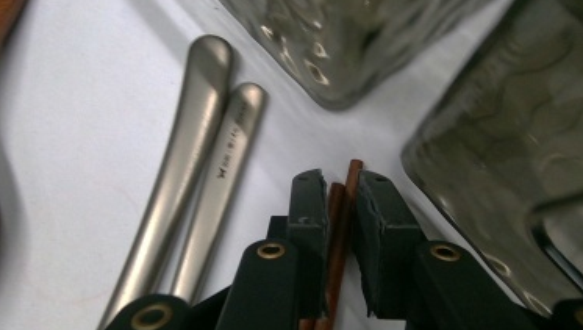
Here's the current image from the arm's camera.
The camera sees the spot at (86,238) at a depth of 0.111 m.
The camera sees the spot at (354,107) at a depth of 0.124 m.
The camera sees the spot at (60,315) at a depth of 0.103 m.
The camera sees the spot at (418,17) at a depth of 0.100 m.
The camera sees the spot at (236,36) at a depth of 0.135 m.
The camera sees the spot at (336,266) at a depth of 0.092 m.
